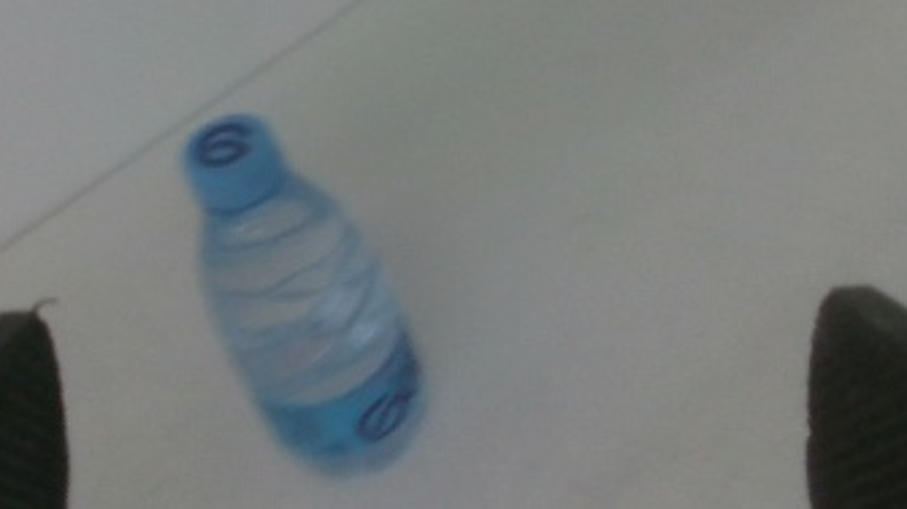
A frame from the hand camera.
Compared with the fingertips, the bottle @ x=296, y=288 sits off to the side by 3.7 cm left.
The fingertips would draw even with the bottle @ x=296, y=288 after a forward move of 25.1 cm.
